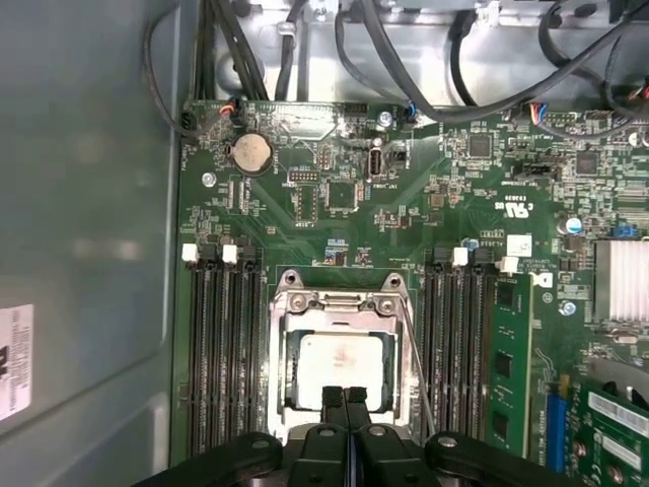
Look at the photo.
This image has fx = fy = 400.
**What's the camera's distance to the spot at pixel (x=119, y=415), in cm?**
16.8

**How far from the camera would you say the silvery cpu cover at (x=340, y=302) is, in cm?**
21.0

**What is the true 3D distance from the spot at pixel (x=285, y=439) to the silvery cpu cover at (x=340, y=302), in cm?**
7.6

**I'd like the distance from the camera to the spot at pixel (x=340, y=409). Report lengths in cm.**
13.6

